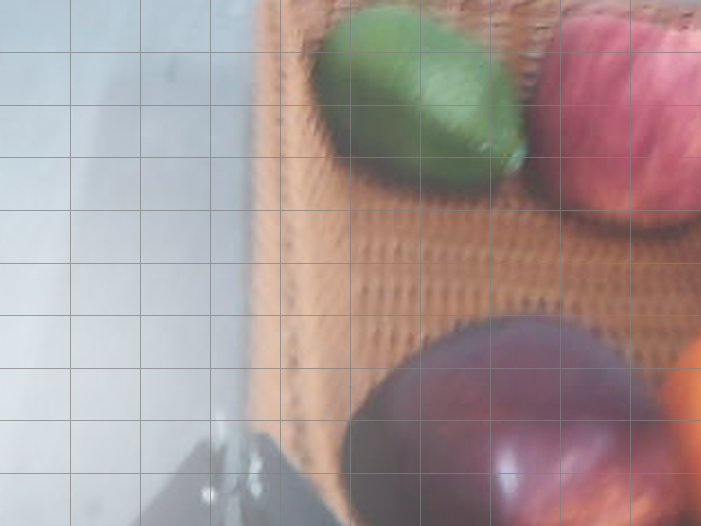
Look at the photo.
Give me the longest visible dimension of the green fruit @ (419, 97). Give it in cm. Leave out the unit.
8.1

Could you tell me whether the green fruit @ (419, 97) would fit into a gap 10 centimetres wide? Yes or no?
Yes.

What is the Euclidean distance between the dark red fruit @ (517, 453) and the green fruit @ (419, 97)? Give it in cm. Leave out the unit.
17.3

